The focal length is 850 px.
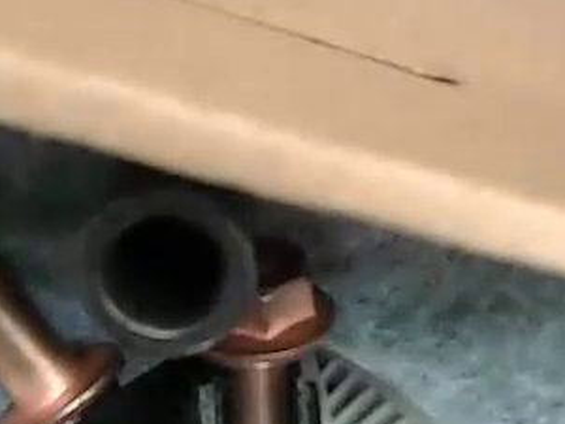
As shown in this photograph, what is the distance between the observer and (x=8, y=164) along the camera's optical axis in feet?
0.366

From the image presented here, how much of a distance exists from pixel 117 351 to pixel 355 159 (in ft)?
0.225

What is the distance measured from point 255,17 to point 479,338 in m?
0.056

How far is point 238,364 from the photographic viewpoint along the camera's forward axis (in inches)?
4.32

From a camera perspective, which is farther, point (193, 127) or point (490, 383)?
point (490, 383)

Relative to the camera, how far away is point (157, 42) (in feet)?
0.246

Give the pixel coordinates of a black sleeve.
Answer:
[168, 266]

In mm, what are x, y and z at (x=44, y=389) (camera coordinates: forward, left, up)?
(110, 31, -23)

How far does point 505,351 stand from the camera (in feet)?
0.408

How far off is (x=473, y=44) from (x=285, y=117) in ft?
0.177

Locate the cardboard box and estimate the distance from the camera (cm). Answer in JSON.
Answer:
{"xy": [326, 14], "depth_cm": 10.7}

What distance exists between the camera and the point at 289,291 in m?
0.105

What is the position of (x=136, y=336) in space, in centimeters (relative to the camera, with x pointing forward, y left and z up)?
(8.4, 1.5, -1.2)

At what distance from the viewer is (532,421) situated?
0.128 meters

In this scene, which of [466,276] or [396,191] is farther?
[466,276]

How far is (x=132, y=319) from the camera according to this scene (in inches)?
3.34

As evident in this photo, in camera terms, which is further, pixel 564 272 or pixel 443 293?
pixel 443 293

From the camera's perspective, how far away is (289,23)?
0.351 feet

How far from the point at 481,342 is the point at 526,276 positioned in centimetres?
1.2
